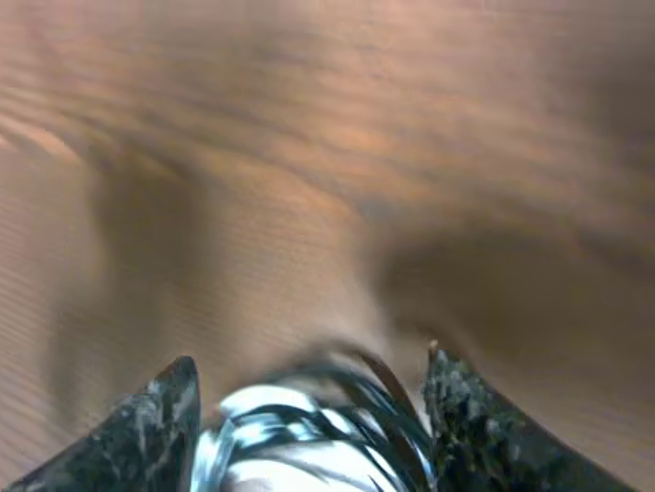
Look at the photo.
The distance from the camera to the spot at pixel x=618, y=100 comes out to 16.2 centimeters.
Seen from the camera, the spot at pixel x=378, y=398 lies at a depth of 16.4 centimeters.
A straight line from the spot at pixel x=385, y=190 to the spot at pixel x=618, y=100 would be 8.7 centimeters long.
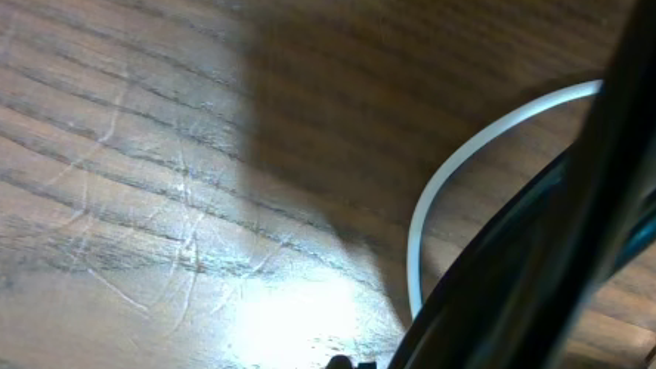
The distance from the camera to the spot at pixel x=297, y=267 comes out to 11.9 centimeters.
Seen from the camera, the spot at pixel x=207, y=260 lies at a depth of 11.9 centimeters.
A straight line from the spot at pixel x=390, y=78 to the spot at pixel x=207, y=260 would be 6.1 centimeters long.
